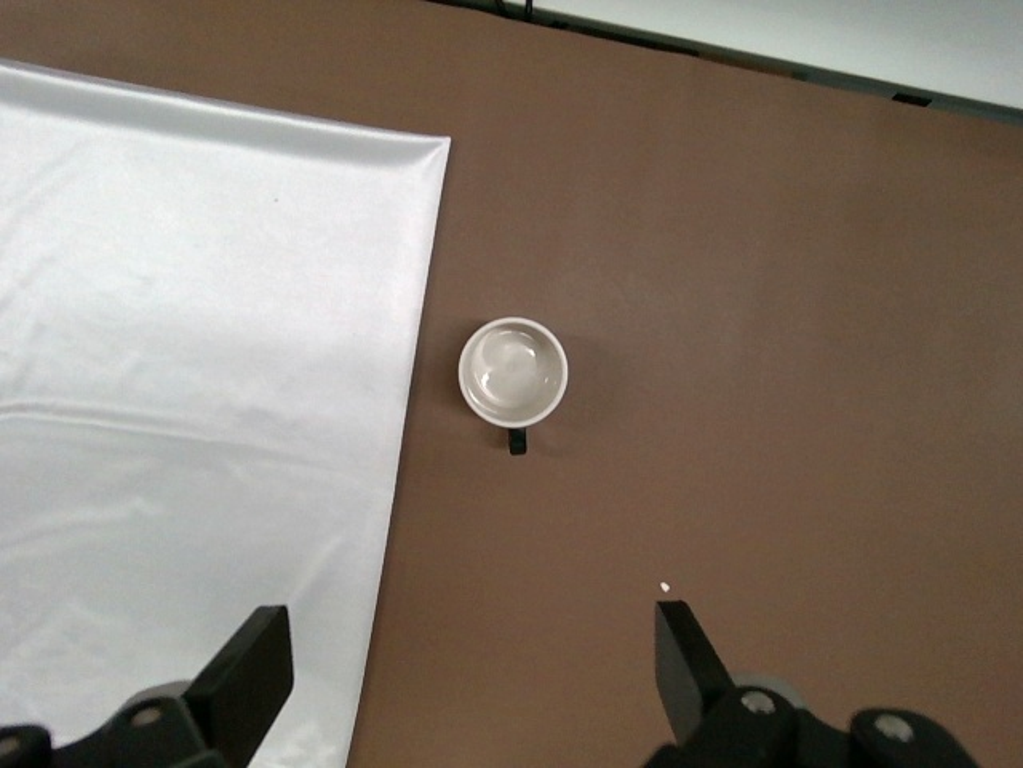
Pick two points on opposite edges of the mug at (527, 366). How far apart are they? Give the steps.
True span ≈ 10.2 cm
Endpoints: (477, 412), (557, 340)
Span in the image = sqrt((557 - 477)^2 + (412 - 340)^2) = 108 px
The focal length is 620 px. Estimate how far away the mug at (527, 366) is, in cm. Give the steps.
Depth = focal length * true span / span in the image = 620 * 10.2 / 108 = 58.6 cm
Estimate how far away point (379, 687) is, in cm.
64.6
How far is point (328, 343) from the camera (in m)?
0.615
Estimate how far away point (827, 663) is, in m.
0.651
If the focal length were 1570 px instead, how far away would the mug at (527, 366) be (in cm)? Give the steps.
Depth = focal length * true span / span in the image = 1570 * 10.2 / 108 = 148.3 cm
